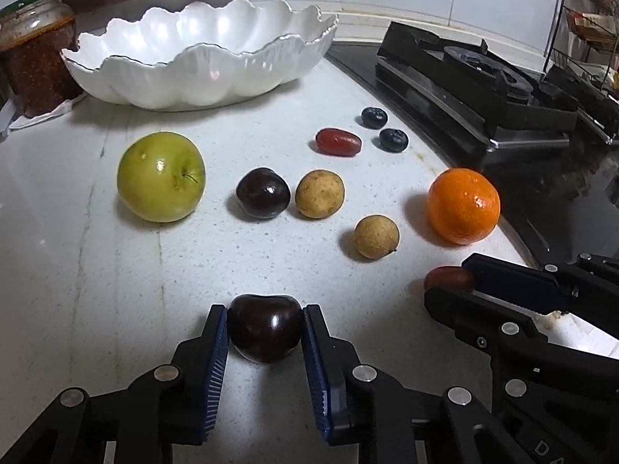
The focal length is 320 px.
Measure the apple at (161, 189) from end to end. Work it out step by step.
Physical span ≈ 4.7 cm
Edge pixels: (161, 131), (161, 223)
Apparent span = 223 − 131 = 92 px
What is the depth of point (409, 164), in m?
0.209
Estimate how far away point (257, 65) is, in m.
0.206
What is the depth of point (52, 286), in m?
0.143
